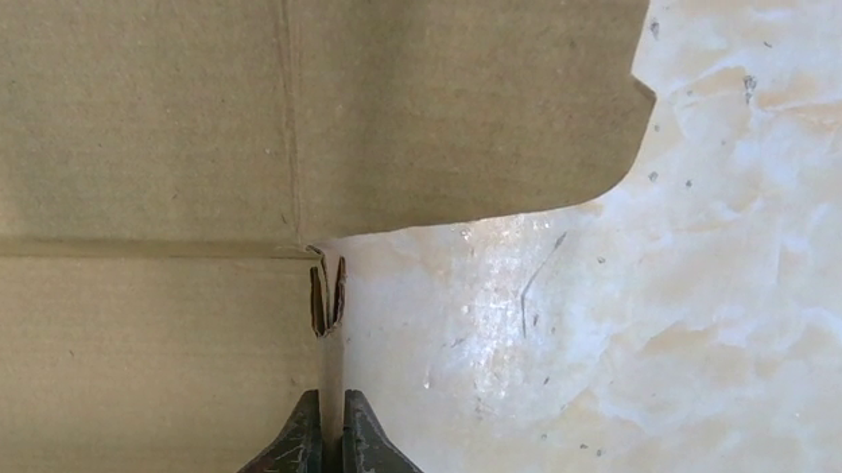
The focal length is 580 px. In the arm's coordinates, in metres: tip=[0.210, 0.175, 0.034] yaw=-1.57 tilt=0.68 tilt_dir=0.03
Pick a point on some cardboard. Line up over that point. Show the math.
Cardboard: at (76, 163)
Going straight down, the gripper lands at: (339, 380)
Offset right in the picture ≈ -0.066 m
Offset up in the picture ≈ 0.059 m
Picture right, in the arm's axes = (cos(yaw), sin(yaw)) = (cos(-1.57), sin(-1.57)) = (0.001, -1.000)
Picture up, in the arm's axes = (-sin(yaw), cos(yaw)) = (1.000, 0.001)
Move = offset right * picture right + offset up * picture up = -0.066 * (0.001, -1.000) + 0.059 * (1.000, 0.001) = (0.059, 0.066) m
Target = tip + move = (0.210, 0.175) + (0.059, 0.066) = (0.269, 0.241) m
Length of the move = sqrt(0.059^2 + 0.066^2) = 0.089 m
Lined up to begin with (within 0.02 m)? 0.089 >= 0.02, so no
